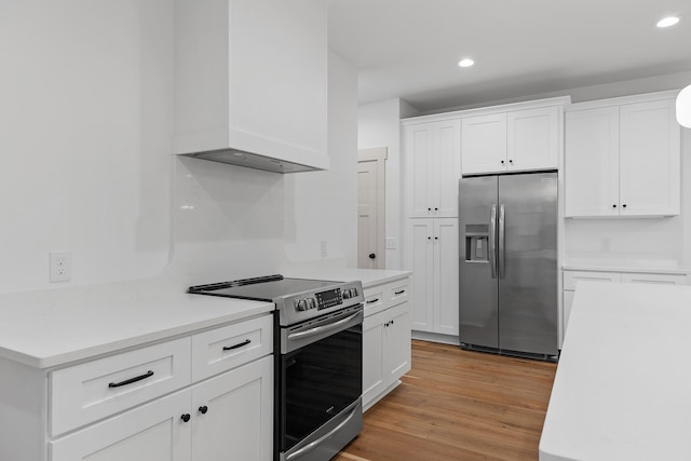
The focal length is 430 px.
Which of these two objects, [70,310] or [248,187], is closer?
[70,310]

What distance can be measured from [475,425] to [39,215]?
2598 millimetres

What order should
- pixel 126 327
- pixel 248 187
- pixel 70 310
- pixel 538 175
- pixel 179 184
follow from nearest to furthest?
pixel 126 327 < pixel 70 310 < pixel 179 184 < pixel 248 187 < pixel 538 175

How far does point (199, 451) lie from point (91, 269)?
34.7 inches

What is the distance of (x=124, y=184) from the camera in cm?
196

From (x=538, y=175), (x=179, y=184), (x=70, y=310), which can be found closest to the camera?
(x=70, y=310)

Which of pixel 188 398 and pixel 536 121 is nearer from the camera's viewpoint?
pixel 188 398

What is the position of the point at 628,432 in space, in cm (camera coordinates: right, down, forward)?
(43, 30, 64)

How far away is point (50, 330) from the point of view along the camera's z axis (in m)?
1.37

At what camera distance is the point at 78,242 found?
1.78m

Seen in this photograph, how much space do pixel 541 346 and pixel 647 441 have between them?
12.3 feet

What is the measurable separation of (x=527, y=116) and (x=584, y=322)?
318cm

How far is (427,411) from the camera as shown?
2902mm

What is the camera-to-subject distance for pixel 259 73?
2121 mm

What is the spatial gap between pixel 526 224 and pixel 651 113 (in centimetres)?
147

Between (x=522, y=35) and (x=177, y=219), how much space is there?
2.83m

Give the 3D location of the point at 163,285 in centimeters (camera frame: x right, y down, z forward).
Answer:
(-88, 27, 207)

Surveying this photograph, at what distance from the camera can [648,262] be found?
4.06 m

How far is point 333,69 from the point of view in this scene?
3.58 meters

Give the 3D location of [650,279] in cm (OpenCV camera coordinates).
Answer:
(261, 42, 367)

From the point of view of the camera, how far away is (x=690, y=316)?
1.69m

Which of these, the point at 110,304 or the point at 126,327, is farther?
the point at 110,304

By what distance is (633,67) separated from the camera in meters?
3.89
